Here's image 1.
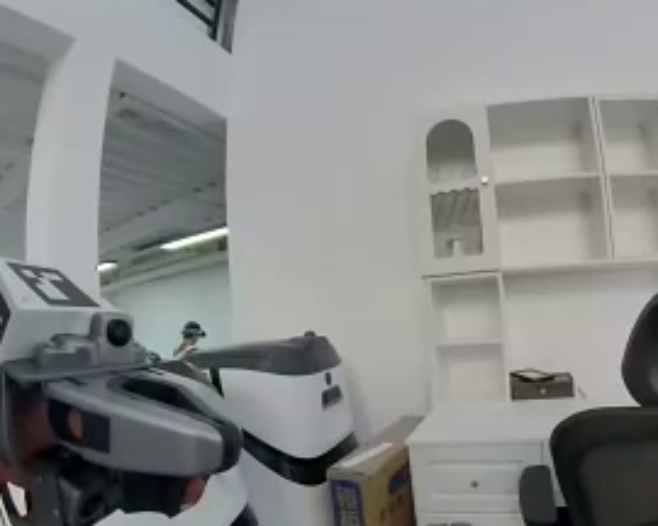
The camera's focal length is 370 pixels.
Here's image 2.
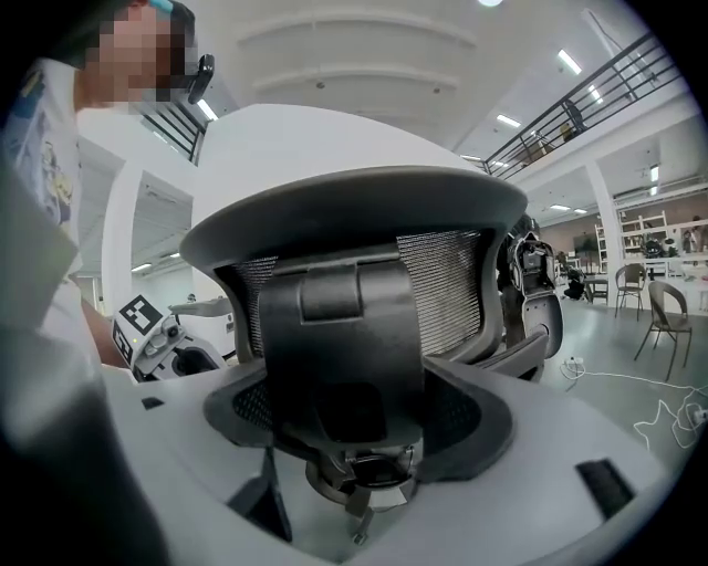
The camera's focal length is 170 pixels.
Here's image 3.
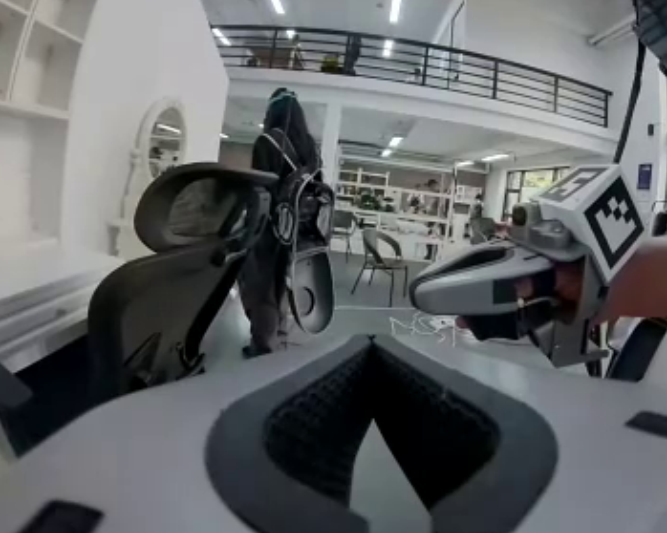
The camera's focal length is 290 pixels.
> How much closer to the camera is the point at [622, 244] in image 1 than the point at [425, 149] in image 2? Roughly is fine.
43 centimeters
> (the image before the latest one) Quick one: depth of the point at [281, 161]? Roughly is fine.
146 centimeters
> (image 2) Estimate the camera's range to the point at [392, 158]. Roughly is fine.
153 centimeters
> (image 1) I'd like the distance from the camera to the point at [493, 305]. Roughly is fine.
128 centimeters
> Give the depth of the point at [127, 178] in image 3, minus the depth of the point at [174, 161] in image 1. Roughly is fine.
-177 centimeters
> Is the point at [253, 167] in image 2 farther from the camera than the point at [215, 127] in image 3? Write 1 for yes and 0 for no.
0
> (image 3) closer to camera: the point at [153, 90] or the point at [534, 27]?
the point at [153, 90]
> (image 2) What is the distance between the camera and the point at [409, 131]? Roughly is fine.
399 centimeters
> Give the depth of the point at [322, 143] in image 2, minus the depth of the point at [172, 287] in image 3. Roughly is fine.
100 centimeters
